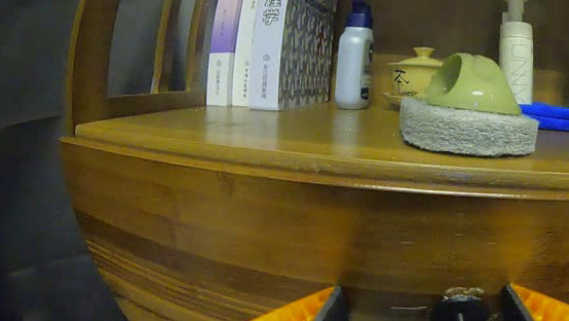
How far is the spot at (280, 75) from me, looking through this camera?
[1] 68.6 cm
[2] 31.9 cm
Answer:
[2]
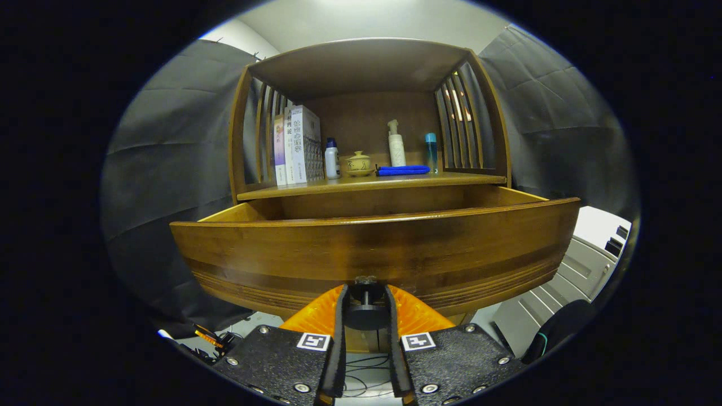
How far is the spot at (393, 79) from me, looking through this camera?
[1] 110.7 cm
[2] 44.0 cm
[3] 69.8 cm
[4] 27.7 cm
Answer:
[2]
